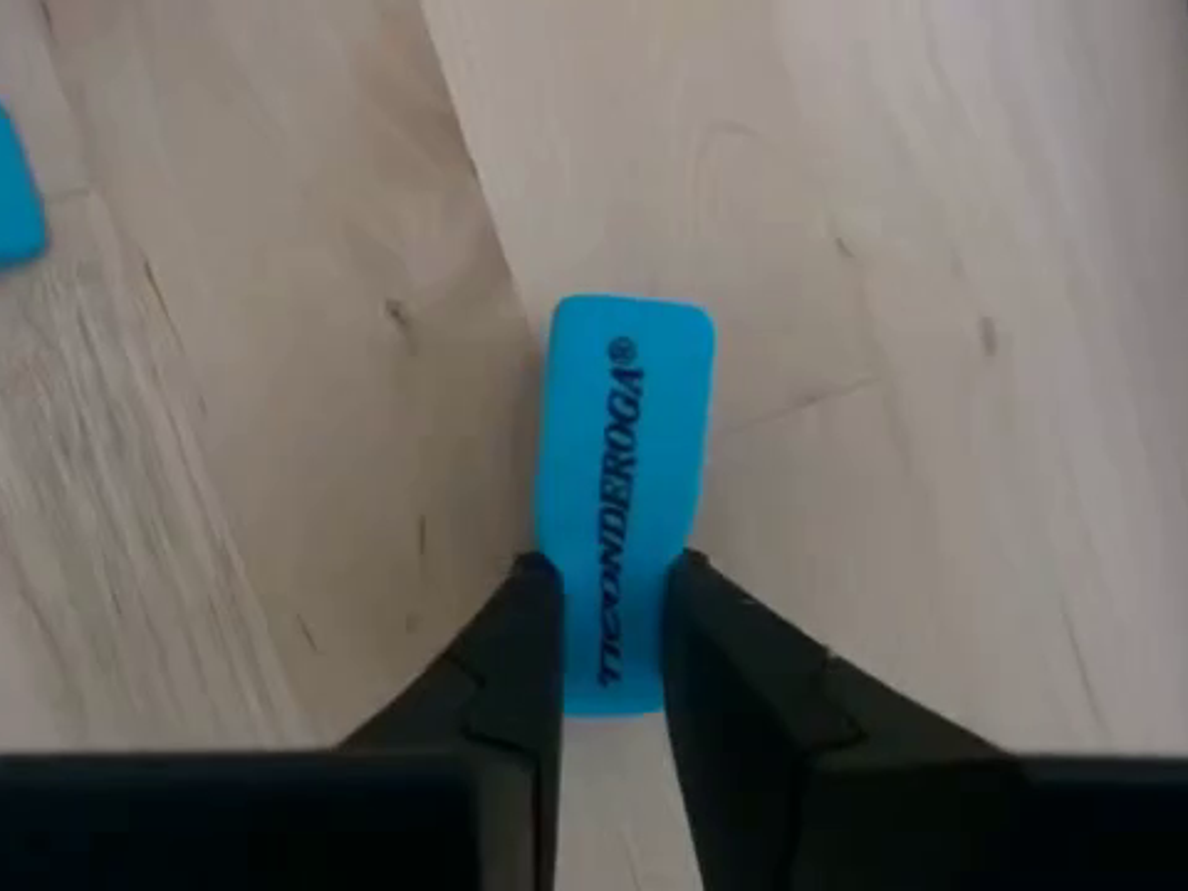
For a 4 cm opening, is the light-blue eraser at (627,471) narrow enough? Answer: Yes
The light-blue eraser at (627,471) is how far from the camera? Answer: Around 0.097 m
